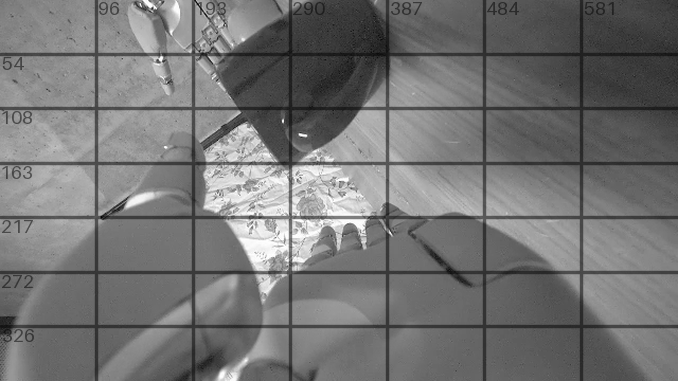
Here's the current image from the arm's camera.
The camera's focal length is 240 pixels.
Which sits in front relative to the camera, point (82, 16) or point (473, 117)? point (473, 117)
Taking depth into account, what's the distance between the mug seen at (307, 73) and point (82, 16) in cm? roughly 89.5 centimeters
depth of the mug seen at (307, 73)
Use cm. roughly 13.2 centimeters
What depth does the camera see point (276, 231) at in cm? roughly 70.5 centimeters
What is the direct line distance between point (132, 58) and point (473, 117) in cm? roughly 98.4 centimeters
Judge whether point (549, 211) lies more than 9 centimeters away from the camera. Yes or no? yes
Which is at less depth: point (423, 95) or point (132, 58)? point (423, 95)
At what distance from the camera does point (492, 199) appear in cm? roughly 16.6 centimeters
